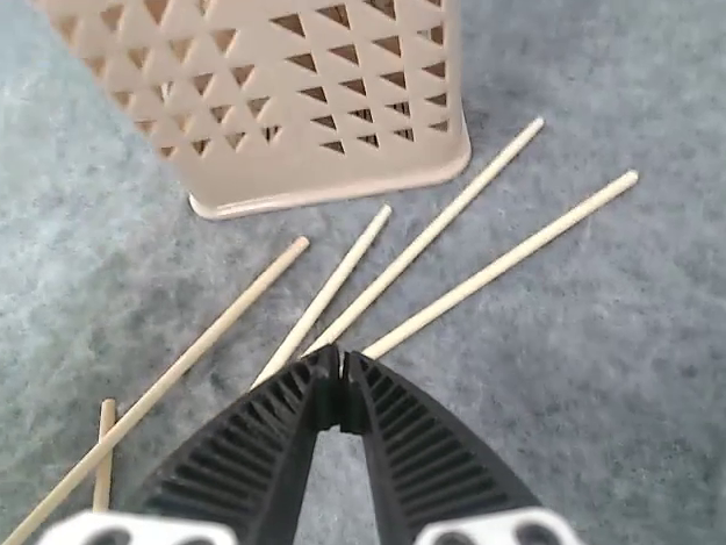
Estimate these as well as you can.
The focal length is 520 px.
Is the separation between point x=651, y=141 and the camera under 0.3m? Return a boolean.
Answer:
True
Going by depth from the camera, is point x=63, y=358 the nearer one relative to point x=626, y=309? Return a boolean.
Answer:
False
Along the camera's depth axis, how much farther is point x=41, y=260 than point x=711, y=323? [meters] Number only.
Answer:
0.076
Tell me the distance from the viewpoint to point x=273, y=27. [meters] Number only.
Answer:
0.185
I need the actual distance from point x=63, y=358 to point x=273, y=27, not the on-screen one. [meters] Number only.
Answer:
0.171
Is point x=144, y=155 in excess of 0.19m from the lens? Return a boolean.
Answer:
True
